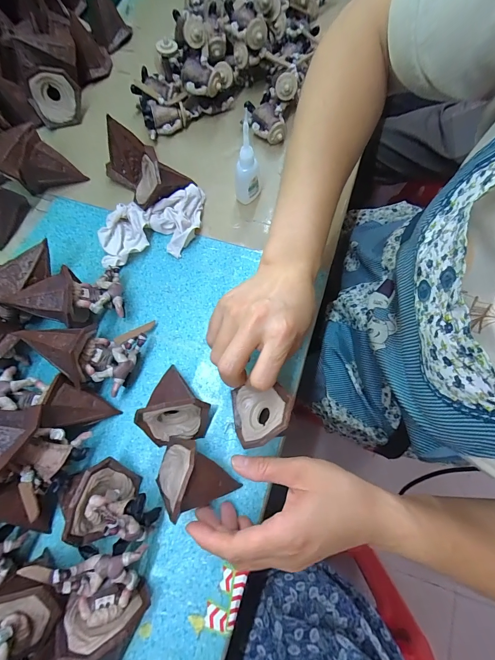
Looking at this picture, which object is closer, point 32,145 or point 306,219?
point 306,219

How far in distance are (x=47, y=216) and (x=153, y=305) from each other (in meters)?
0.192

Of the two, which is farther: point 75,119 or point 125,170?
point 75,119

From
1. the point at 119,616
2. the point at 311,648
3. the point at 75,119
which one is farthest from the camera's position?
the point at 75,119

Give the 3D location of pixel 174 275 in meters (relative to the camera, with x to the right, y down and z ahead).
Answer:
(-0.086, -0.063, 0.353)

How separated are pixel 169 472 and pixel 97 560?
0.077 meters

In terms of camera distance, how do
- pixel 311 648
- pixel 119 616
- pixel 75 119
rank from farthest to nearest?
pixel 75 119 → pixel 311 648 → pixel 119 616

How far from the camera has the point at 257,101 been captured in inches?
17.80

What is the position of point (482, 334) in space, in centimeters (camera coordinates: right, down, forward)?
(15.3, 0.3, 19.6)

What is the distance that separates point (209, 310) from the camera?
33.9cm

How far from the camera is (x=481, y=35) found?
0.632 ft

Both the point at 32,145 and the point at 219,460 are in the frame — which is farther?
the point at 32,145

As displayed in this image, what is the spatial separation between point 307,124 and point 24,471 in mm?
373

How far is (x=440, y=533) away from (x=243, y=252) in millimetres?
317

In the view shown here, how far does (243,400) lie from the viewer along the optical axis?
0.282 m

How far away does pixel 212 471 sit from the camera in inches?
10.20

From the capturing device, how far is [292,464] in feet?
0.796

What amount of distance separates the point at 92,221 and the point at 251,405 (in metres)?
0.302

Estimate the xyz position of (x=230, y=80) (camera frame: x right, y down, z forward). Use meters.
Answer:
(-0.023, -0.340, 0.416)

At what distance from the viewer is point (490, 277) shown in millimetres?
205

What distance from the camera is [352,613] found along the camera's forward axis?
0.393 metres

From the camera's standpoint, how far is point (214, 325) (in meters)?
0.266

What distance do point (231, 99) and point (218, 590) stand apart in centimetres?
56.6
